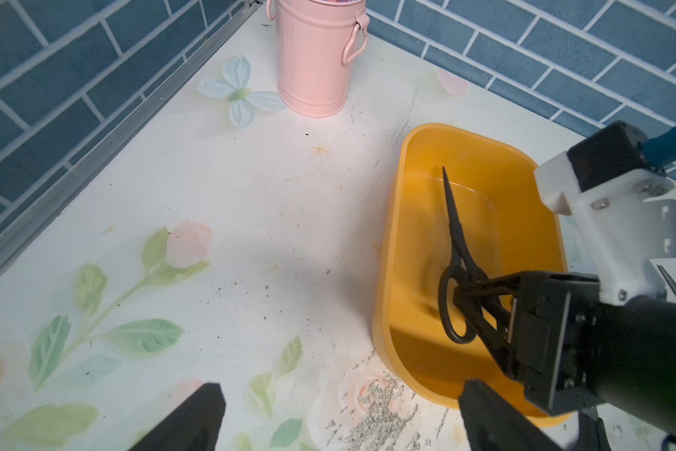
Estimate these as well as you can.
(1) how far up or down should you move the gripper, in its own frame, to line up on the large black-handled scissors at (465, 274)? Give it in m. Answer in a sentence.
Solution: The gripper's vertical error to the large black-handled scissors at (465, 274), expressed in its own frame, is 0.054 m down.
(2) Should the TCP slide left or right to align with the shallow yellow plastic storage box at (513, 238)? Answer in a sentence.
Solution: In this image, the shallow yellow plastic storage box at (513, 238) sits on the gripper's right.
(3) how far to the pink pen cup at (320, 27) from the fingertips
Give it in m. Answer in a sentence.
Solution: The gap from the gripper tips to the pink pen cup at (320, 27) is around 0.278 m.
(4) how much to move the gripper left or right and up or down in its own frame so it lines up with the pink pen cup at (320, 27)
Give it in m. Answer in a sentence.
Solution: The in-plane displacement from the gripper axis to the pink pen cup at (320, 27) amounts to 0.021 m to the left and 0.146 m up.
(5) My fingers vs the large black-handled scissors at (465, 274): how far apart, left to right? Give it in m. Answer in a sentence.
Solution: The sideways correction needed to align the end effector with the large black-handled scissors at (465, 274) is 0.120 m to the right.
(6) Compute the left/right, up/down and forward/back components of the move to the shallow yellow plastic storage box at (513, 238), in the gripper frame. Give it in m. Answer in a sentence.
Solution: The hand-frame displacement from the fingertips to the shallow yellow plastic storage box at (513, 238) is 0.189 m to the right, 0.040 m down and 0.186 m forward.
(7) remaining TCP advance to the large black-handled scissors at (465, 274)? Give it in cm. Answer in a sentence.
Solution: The approach-axis offset between the TCP and the large black-handled scissors at (465, 274) is 14.1 cm.
